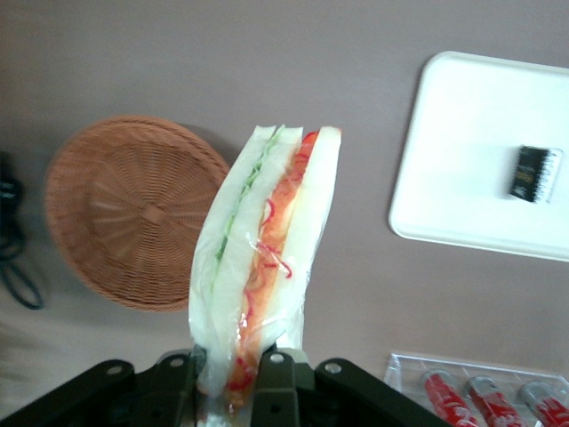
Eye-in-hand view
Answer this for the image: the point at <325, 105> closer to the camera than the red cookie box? no red cookie box in view
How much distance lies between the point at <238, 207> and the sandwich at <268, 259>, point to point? 1.0 in
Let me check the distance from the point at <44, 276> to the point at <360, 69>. 24.0 in
